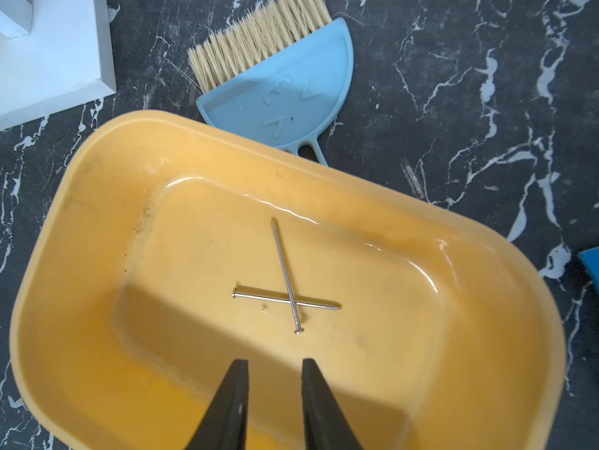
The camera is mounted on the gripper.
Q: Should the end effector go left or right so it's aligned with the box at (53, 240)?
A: left
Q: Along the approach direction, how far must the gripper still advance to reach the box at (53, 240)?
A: approximately 61 mm
